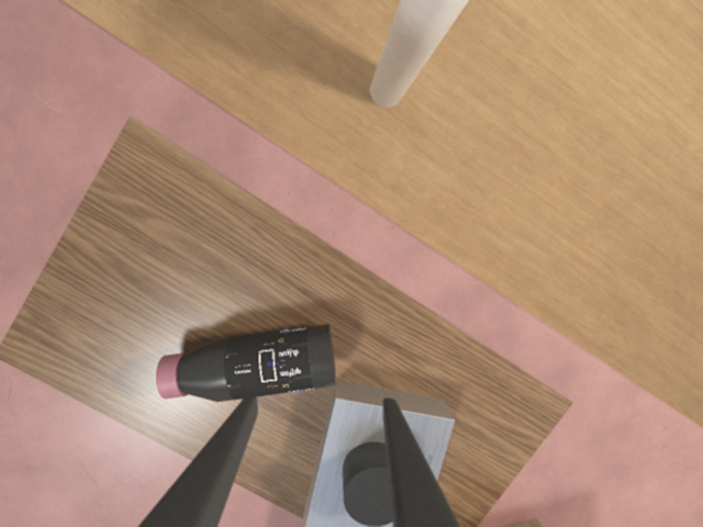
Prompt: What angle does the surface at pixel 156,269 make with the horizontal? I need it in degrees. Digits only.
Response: 0

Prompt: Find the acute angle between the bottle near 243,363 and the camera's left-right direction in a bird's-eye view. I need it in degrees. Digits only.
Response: 7

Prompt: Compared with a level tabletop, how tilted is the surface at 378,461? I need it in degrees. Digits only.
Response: 89

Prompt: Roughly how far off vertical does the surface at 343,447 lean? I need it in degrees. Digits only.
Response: 89

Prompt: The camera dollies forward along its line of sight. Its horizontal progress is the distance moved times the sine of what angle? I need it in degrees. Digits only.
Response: 10

